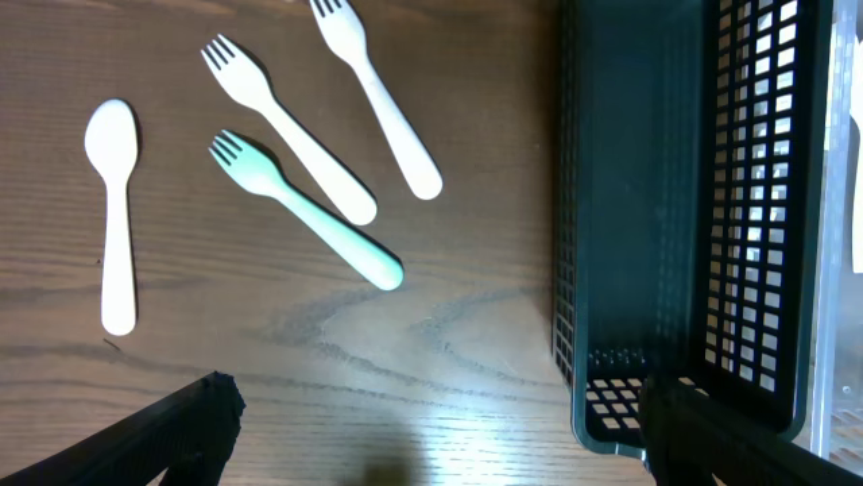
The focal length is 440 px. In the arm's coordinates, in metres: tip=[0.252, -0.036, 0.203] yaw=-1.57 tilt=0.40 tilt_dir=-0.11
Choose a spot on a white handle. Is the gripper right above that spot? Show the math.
White handle: pixel (337, 181)
Spot straight below the gripper: (419, 272)
Gap right in the image ≈ -0.056 m
Gap up in the image ≈ 0.063 m
Image right, in the arm's axes = (cos(yaw), sin(yaw)) = (cos(-1.57), sin(-1.57)) = (0.001, -1.000)
Image up, in the arm's axes = (-sin(yaw), cos(yaw)) = (1.000, 0.001)
Move = gap right × image right + gap up × image up = -0.056 × (0.001, -1.000) + 0.063 × (1.000, 0.001) = (0.063, 0.056) m
Target = tip + move = (0.252, -0.036) + (0.063, 0.056) = (0.315, 0.020) m
Length of the move = √(0.063² + 0.056²) = 0.084 m
Lined up (within 0.02 m)? 0.084 ≥ 0.02, so no
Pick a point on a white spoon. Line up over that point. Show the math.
White spoon: pixel (112, 135)
Spot straight below the gripper: (419, 272)
Gap right in the image ≈ -0.207 m
Gap up in the image ≈ 0.092 m
Image right, in the arm's axes = (cos(yaw), sin(yaw)) = (cos(-1.57), sin(-1.57)) = (0.001, -1.000)
Image up, in the arm's axes = (-sin(yaw), cos(yaw)) = (1.000, 0.001)
Move = gap right × image right + gap up × image up = -0.207 × (0.001, -1.000) + 0.092 × (1.000, 0.001) = (0.092, 0.207) m
Target = tip + move = (0.252, -0.036) + (0.092, 0.207) = (0.344, 0.171) m
Length of the move = √(0.092² + 0.207²) = 0.227 m
Lined up before moving (within 0.02 m)? 0.227 ≥ 0.02, so no
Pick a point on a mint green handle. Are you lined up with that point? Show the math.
Mint green handle: pixel (379, 267)
Spot straight below the gripper: (419, 272)
Gap right in the image ≈ -0.028 m
Gap up in the image ≈ 0.004 m
Image right, in the arm's axes = (cos(yaw), sin(yaw)) = (cos(-1.57), sin(-1.57)) = (0.001, -1.000)
Image up, in the arm's axes = (-sin(yaw), cos(yaw)) = (1.000, 0.001)
Move = gap right × image right + gap up × image up = -0.028 × (0.001, -1.000) + 0.004 × (1.000, 0.001) = (0.004, 0.028) m
Target = tip + move = (0.252, -0.036) + (0.004, 0.028) = (0.256, -0.008) m
Length of the move = √(0.004² + 0.028²) = 0.028 m
Lined up (within 0.02 m)? 0.028 ≥ 0.02, so no
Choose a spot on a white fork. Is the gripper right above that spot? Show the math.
White fork: pixel (240, 78)
Spot straight below the gripper: (419, 272)
Gap right in the image ≈ -0.120 m
Gap up in the image ≈ 0.130 m
Image right, in the arm's axes = (cos(yaw), sin(yaw)) = (cos(-1.57), sin(-1.57)) = (0.001, -1.000)
Image up, in the arm's axes = (-sin(yaw), cos(yaw)) = (1.000, 0.001)
Move = gap right × image right + gap up × image up = -0.120 × (0.001, -1.000) + 0.130 × (1.000, 0.001) = (0.130, 0.120) m
Target = tip + move = (0.252, -0.036) + (0.130, 0.120) = (0.382, 0.084) m
Length of the move = √(0.130² + 0.120²) = 0.177 m
Lined up (within 0.02 m)? 0.177 ≥ 0.02, so no
